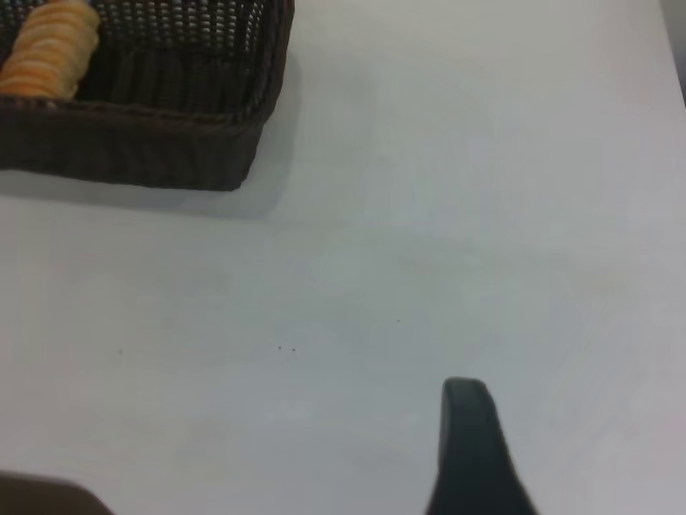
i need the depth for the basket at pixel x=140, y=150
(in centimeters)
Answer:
45.2
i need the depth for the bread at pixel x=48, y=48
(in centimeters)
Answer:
46.2
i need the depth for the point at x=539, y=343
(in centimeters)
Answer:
47.3
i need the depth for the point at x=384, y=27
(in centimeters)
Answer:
63.3
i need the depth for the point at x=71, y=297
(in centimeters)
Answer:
46.4
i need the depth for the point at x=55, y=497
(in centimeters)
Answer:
39.8
